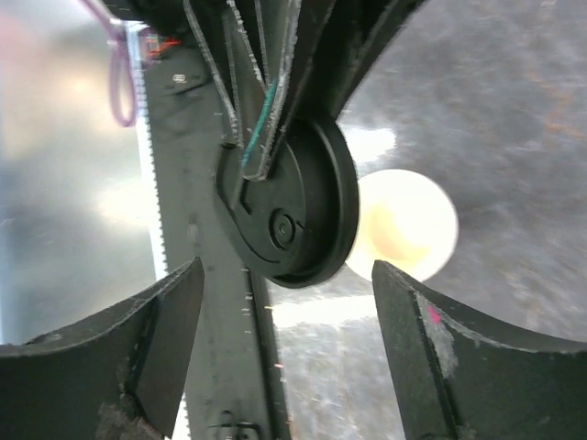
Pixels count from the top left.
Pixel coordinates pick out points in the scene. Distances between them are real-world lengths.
distance from point <202, 128> to point <335, 92> is roughly 33.5 centimeters
From the lens, point <202, 128> is about 44.7 centimeters away.
Of the two, point <335, 92> and point <184, 181>, the farther is point <184, 181>.
Relative to the camera, point <528, 108> sits at a depth of 32.2 centimeters.
Between point <522, 193> and point <186, 245>, the one that lies farther from the camera is point <186, 245>.
